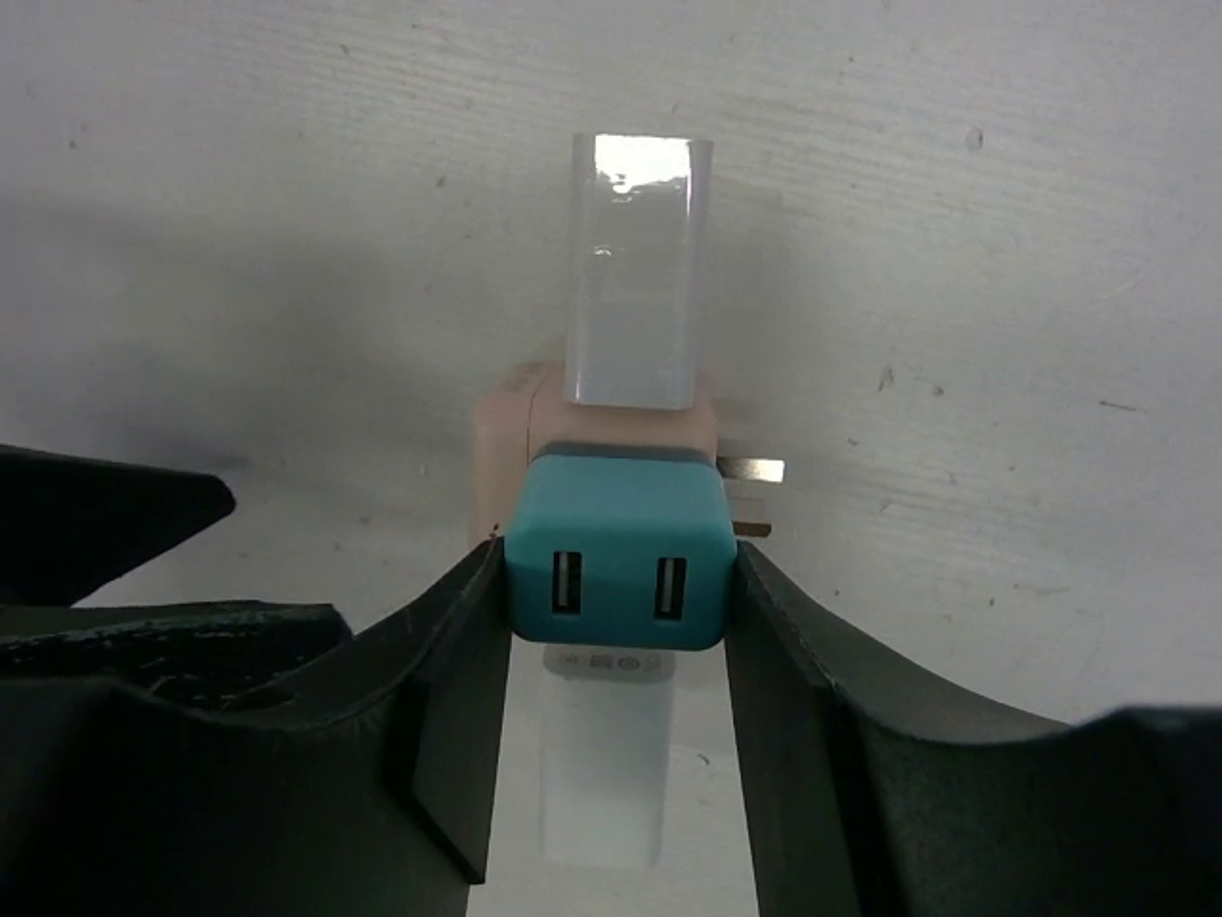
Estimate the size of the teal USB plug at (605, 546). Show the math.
True size: about 3.9 cm
Endpoints: (504, 541), (735, 553)
Size in the image = sqrt((735 - 504)^2 + (553 - 541)^2) = 231 px
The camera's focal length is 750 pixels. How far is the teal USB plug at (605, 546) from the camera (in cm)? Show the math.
Depth = focal length * true size / size in the image = 750 * 3.9 / 231 = 12.7 cm
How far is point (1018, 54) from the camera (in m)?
0.186
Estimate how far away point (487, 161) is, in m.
0.211
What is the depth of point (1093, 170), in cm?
19.1
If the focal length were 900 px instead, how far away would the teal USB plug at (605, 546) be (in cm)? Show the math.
Depth = focal length * true size / size in the image = 900 * 3.9 / 231 = 15.2 cm
